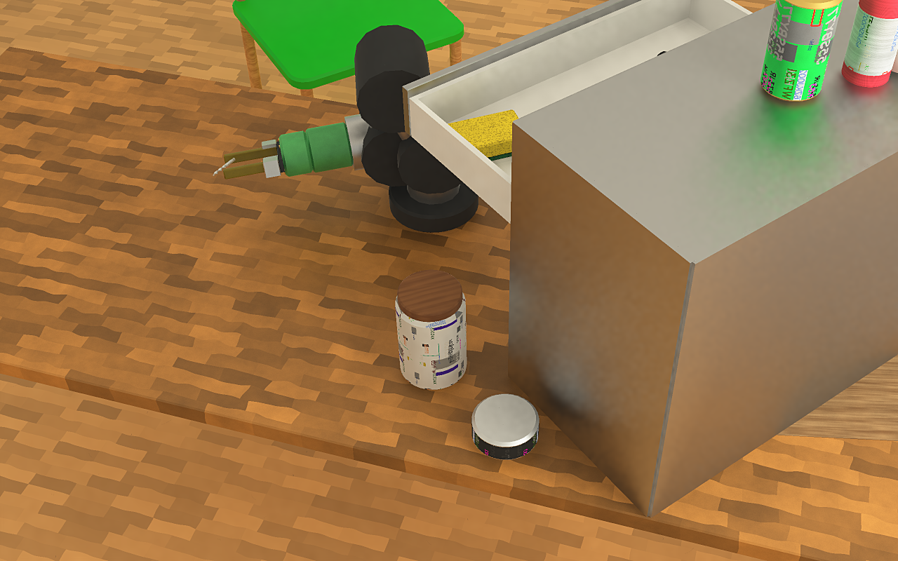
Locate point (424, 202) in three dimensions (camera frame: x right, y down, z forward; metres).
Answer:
(-0.037, -0.118, 1.729)

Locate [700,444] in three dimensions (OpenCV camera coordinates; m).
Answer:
(0.291, 0.190, 1.322)

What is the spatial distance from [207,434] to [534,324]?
1.20m

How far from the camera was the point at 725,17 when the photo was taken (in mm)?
1609

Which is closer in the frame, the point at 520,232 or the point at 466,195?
the point at 520,232

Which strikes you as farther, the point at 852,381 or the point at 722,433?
the point at 852,381

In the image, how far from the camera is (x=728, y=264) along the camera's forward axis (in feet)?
3.63

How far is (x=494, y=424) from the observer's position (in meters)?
1.43

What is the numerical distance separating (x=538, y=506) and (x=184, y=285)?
0.92m

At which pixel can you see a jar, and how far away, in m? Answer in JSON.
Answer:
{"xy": [431, 329], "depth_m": 1.424}

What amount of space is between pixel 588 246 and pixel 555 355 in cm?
21.3

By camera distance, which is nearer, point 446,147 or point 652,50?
point 446,147

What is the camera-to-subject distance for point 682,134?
121.1cm

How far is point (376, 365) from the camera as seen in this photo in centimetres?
154.7

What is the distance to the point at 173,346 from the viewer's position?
1.58 meters

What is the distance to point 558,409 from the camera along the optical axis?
1439 millimetres

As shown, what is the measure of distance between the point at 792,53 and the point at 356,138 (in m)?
0.69

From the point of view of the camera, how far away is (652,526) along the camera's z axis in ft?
4.50
